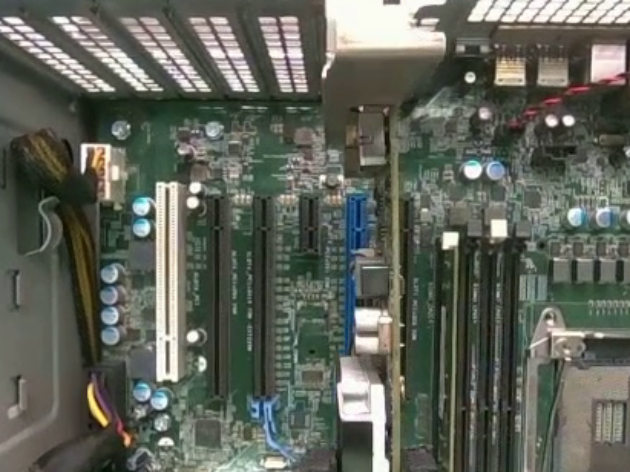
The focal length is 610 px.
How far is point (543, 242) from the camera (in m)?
0.27
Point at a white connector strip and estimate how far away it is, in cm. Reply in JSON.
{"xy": [170, 192], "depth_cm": 25.6}
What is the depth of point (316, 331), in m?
0.27
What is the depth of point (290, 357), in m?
0.27
